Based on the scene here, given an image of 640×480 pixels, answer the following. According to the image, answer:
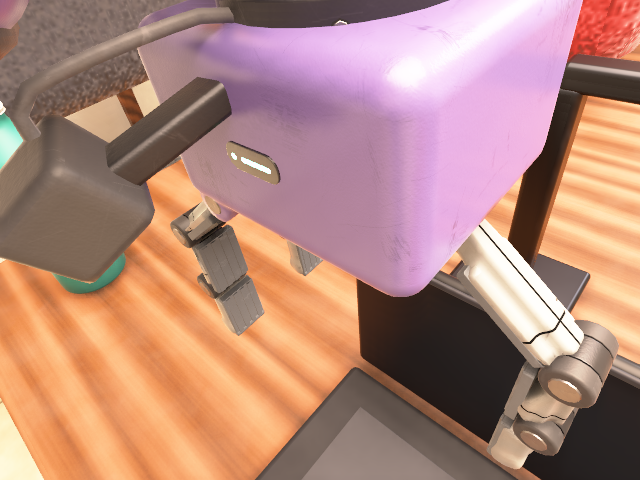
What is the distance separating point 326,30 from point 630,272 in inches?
19.01

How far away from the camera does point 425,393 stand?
0.335 metres

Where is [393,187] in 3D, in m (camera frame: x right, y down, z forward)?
(0.013, -0.009, 0.075)

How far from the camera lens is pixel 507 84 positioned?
8.4 cm

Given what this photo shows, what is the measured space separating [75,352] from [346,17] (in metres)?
0.484

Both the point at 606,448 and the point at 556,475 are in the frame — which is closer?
the point at 606,448

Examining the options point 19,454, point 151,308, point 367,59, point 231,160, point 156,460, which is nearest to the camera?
point 367,59

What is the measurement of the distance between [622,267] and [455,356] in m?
0.279

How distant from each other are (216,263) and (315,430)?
20.8 cm

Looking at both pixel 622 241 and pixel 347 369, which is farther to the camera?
pixel 622 241

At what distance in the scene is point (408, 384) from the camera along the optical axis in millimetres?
346

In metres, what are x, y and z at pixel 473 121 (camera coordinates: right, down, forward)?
(0.029, -0.022, 0.079)

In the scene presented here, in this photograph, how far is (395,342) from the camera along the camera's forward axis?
12.76 inches

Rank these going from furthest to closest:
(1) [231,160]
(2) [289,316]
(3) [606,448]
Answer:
(2) [289,316] → (3) [606,448] → (1) [231,160]

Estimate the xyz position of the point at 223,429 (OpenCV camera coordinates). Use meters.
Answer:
(-0.084, 0.166, 0.366)

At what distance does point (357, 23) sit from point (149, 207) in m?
0.056

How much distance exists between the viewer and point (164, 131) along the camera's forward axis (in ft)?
0.291

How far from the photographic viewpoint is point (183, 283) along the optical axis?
504mm

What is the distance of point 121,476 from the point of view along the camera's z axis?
0.348 m

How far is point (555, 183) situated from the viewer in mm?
331

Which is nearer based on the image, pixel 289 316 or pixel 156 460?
pixel 156 460

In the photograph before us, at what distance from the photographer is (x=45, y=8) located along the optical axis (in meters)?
0.516

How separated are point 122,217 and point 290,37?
0.048 m
